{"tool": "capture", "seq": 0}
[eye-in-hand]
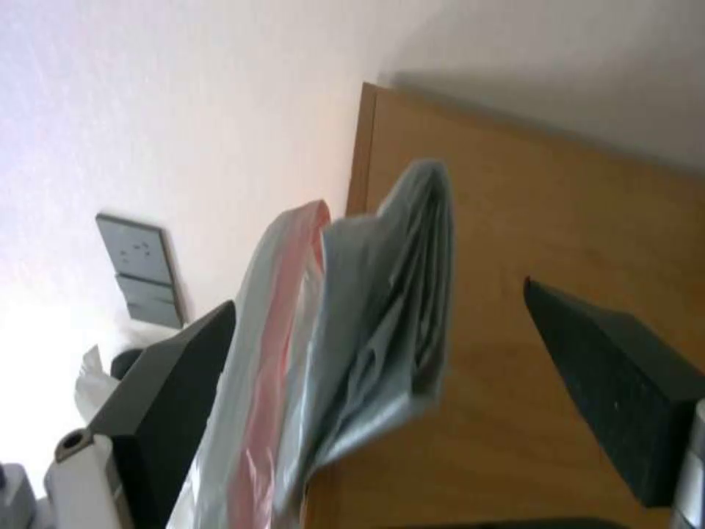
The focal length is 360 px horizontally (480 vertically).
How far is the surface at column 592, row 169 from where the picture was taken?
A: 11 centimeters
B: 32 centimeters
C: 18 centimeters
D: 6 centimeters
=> B
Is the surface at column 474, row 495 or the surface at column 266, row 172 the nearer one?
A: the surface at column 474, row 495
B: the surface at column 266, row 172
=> A
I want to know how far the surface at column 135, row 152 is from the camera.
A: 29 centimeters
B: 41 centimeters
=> B
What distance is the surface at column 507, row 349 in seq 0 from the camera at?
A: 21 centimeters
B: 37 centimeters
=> A
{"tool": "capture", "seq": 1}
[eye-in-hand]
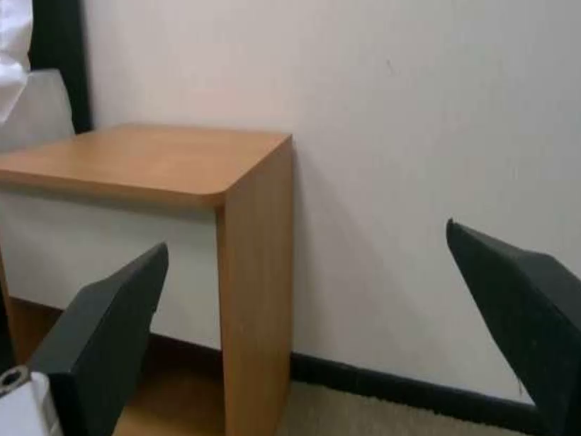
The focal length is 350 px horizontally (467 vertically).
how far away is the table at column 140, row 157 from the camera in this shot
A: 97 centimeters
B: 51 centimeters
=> B
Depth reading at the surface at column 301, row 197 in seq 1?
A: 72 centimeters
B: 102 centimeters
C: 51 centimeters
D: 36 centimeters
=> A
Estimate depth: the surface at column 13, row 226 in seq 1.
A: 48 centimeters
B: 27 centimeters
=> A
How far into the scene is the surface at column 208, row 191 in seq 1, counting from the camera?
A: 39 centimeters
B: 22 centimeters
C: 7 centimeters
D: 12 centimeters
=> A
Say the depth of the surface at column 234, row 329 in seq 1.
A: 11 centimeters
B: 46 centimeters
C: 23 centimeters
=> B
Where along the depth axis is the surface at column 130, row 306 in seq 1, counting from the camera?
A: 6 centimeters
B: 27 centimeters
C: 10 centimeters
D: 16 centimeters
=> C
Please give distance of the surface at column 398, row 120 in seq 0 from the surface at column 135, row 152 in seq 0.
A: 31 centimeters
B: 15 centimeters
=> A
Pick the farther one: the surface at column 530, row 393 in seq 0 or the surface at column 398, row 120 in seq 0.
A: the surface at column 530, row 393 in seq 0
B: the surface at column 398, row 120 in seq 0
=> B
